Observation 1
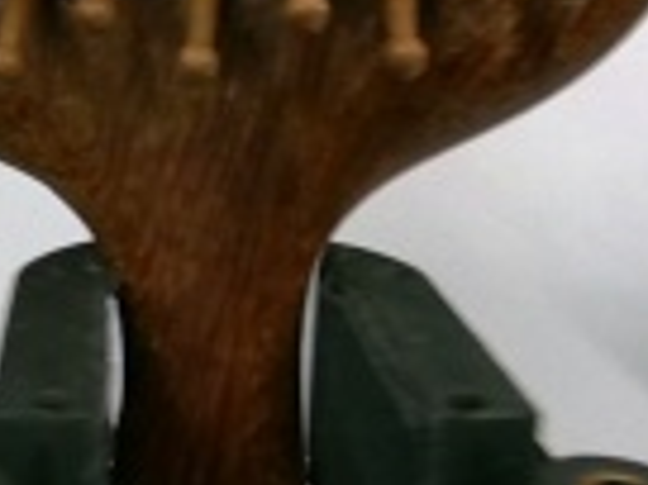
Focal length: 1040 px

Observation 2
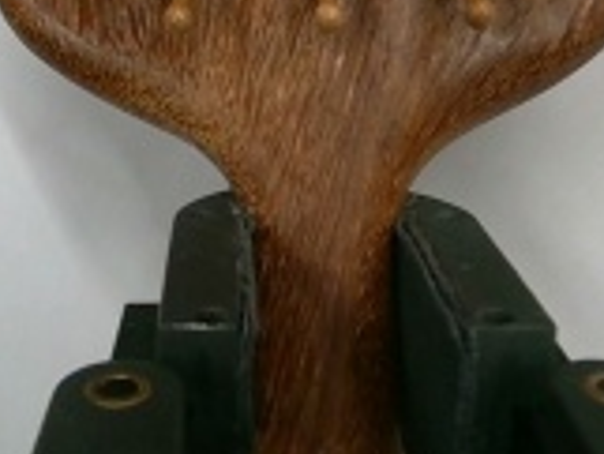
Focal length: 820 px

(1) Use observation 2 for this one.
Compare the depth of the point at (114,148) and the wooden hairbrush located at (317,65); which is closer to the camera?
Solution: the wooden hairbrush located at (317,65)
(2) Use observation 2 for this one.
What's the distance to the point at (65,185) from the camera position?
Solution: approximately 127 mm
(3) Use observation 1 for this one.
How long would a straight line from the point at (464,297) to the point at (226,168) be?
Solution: approximately 204 mm
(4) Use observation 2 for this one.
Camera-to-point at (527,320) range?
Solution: approximately 69 mm
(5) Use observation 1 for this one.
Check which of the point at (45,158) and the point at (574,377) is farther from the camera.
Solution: the point at (574,377)
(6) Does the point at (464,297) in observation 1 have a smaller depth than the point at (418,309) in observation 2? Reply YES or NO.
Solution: NO
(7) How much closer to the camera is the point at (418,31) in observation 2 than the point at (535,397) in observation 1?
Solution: 175 mm
